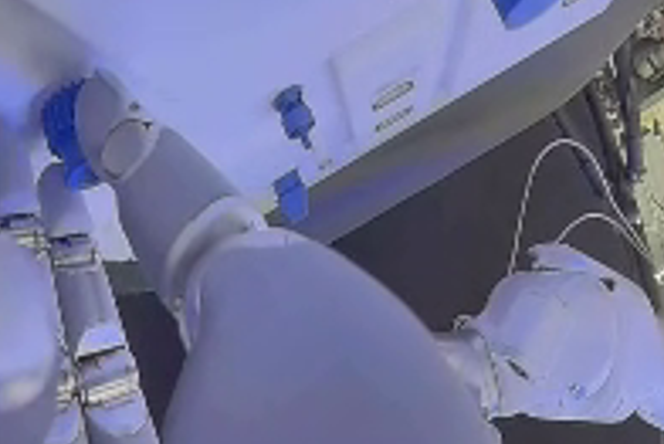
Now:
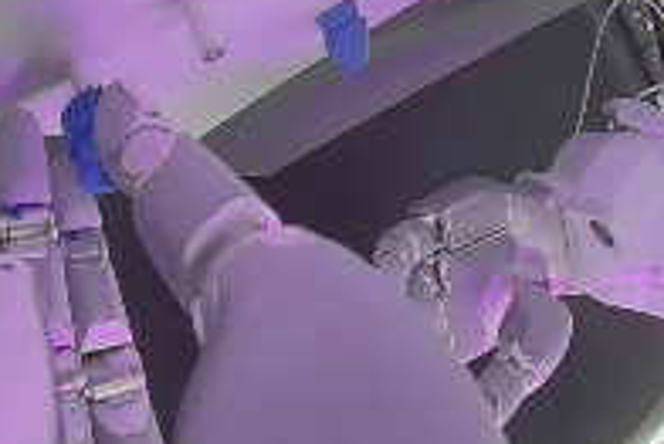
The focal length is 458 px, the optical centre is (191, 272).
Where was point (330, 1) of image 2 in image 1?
[279, 174]
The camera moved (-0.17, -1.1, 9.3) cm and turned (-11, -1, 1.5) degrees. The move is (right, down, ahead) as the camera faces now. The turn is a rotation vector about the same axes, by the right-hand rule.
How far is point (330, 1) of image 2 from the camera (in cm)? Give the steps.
Same point in image 1: (279, 174)
Lens distortion: too large to triangulate
Depth by eye ~ 18.7 cm
